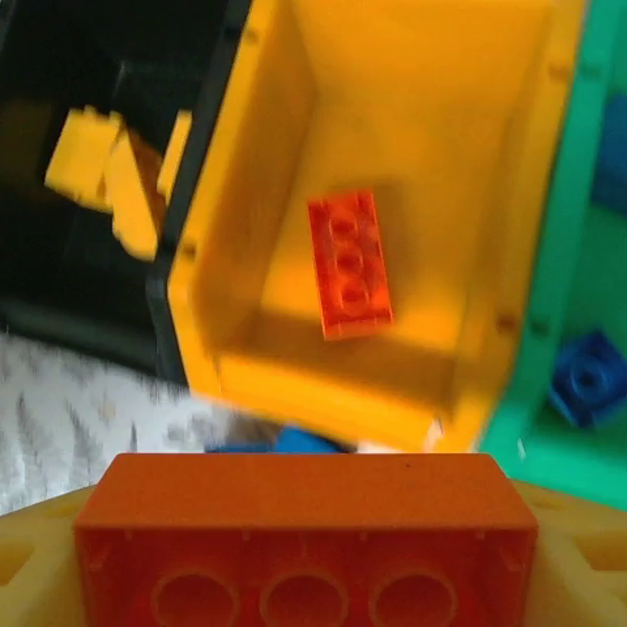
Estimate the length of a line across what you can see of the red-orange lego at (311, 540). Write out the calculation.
Physical size ≈ 5.9 cm
Opposite edges: (76, 540), (536, 540)
Size in the image = 536 - 76 = 460 px
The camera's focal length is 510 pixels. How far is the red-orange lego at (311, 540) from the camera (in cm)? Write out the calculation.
Depth = focal length · physical size / size in the image = 510 · 5.9 / 460 = 6.5 cm
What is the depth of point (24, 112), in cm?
24.4
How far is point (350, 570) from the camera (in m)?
0.066
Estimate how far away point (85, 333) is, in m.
0.233
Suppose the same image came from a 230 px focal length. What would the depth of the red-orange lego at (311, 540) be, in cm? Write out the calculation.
Depth = focal length · physical size / size in the image = 230 · 5.9 / 460 = 3.0 cm
